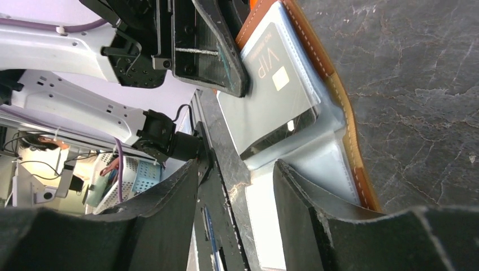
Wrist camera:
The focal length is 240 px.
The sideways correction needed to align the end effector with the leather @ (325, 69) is 40 millimetres right.
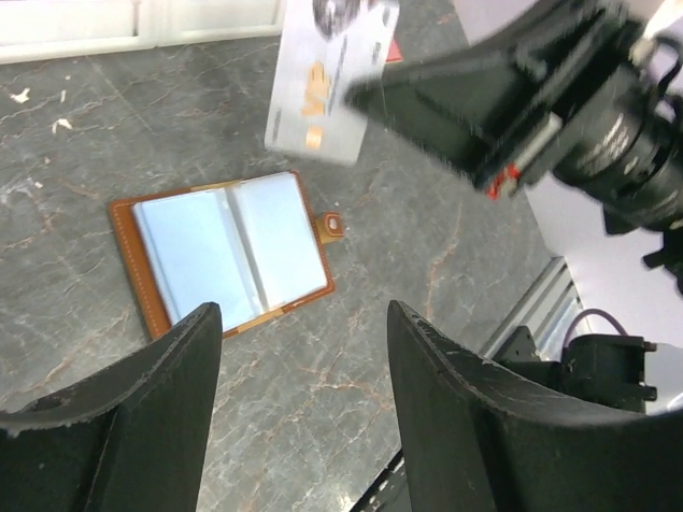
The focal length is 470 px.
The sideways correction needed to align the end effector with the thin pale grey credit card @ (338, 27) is 17 millimetres right.
